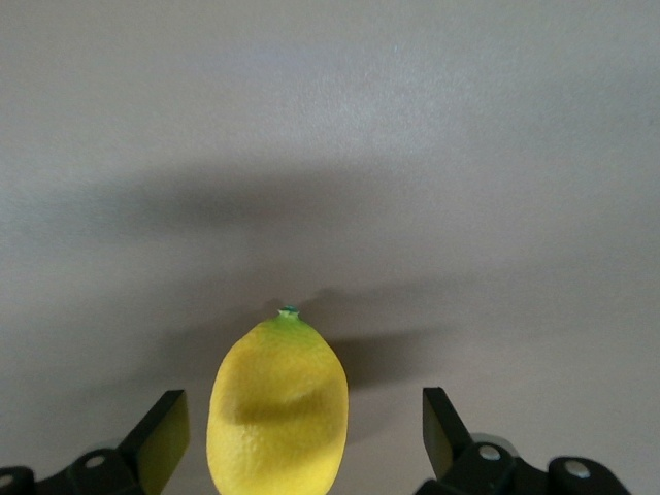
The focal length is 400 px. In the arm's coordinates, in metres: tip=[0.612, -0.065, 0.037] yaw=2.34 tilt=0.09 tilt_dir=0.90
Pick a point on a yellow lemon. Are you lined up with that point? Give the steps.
Yellow lemon: at (278, 413)
Where the gripper would land: (306, 394)
Error right in the picture ≈ -0.009 m
Error up in the picture ≈ 0.004 m
Picture right, in the arm's axes = (cos(yaw), sin(yaw)) = (cos(2.34), sin(2.34)) = (-0.696, 0.718)
Picture up, in the arm's axes = (-sin(yaw), cos(yaw)) = (-0.718, -0.696)
Move = error right × picture right + error up × picture up = -0.009 × (-0.696, 0.718) + 0.004 × (-0.718, -0.696) = (0.003, -0.009) m
Target = tip + move = (0.612, -0.065) + (0.003, -0.009) = (0.615, -0.074) m
Length of the move = √(0.003² + (-0.009)²) = 0.009 m
Lined up (within 0.02 m)? 0.009 < 0.02, so yes
